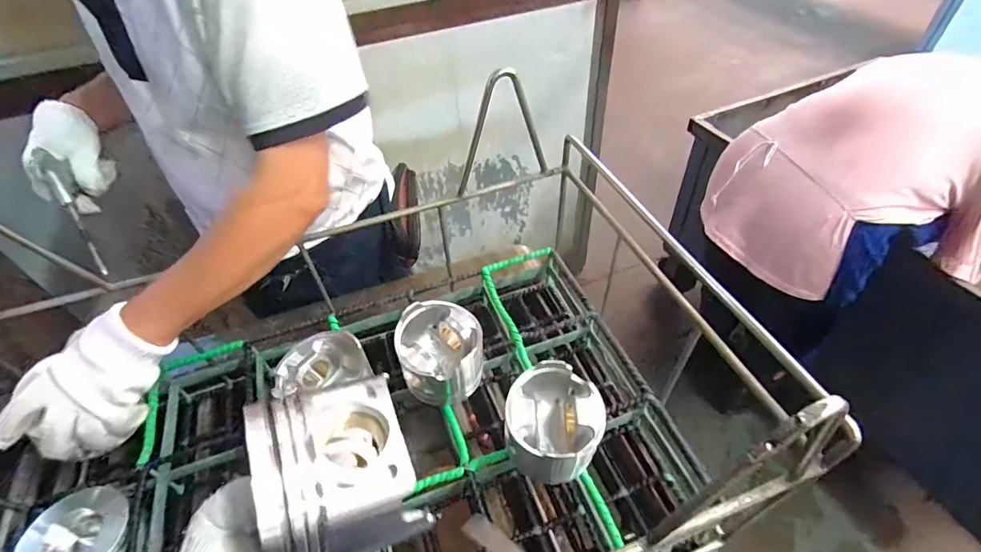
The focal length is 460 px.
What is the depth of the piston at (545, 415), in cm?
54.8
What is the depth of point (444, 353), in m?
0.573
